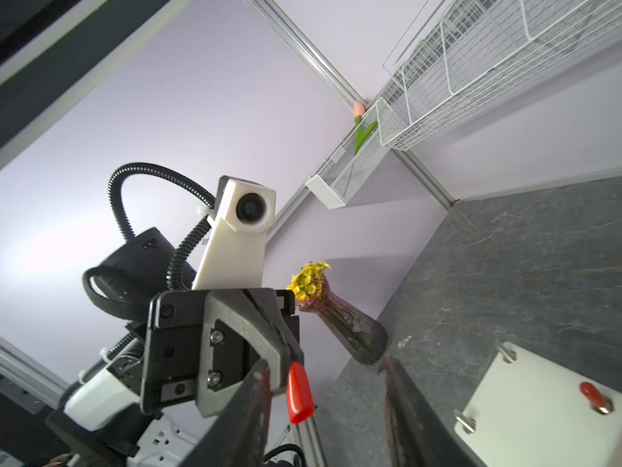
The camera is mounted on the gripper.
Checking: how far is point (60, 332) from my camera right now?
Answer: about 653 mm
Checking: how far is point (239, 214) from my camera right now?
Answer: about 172 mm
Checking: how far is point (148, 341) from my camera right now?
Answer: about 155 mm
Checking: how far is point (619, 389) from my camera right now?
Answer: about 268 mm
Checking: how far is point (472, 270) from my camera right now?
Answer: about 554 mm
